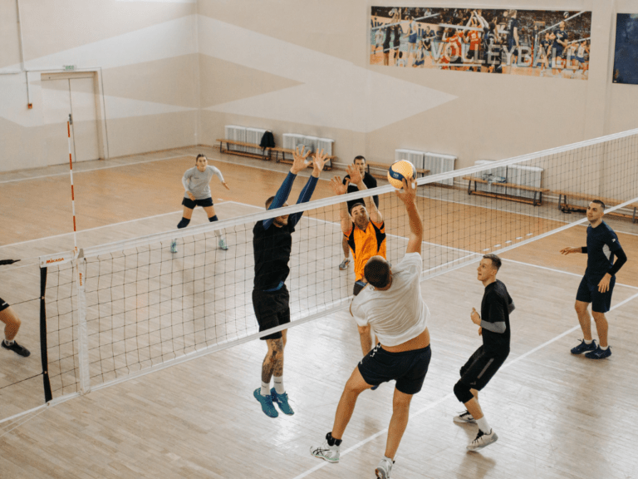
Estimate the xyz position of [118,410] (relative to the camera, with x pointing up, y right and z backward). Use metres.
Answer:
(-1.68, -1.97, -7.33)

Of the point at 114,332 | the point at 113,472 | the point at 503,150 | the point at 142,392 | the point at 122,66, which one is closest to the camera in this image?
the point at 113,472

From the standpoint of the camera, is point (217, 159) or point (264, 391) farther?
point (217, 159)

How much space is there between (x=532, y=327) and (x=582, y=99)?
755 cm

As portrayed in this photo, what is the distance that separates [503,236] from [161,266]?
6.02 metres

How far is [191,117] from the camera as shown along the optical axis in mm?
22769

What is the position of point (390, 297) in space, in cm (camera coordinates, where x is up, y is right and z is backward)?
(-42, 52, -527)

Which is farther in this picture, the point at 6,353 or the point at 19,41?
the point at 19,41

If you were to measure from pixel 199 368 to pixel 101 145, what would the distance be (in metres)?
14.0

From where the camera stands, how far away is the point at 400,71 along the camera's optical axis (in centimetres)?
1790

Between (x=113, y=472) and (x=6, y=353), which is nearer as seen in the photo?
(x=113, y=472)

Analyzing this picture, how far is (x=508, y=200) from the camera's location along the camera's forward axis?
1616 centimetres

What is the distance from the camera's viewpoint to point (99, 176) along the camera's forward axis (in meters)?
18.7

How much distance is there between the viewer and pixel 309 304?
10.1 m

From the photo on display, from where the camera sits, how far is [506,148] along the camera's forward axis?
16.4 metres

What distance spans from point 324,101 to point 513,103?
5471 mm

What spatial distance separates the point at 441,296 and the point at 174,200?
779 centimetres

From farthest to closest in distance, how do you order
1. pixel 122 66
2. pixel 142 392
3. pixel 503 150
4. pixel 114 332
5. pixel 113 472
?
pixel 122 66 > pixel 503 150 > pixel 114 332 > pixel 142 392 > pixel 113 472

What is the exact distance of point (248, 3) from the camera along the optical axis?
20736 mm

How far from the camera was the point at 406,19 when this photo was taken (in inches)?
692

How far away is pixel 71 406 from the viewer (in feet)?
24.5

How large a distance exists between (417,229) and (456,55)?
1222cm

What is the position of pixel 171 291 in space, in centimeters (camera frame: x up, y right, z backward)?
(-75, -211, -1064)
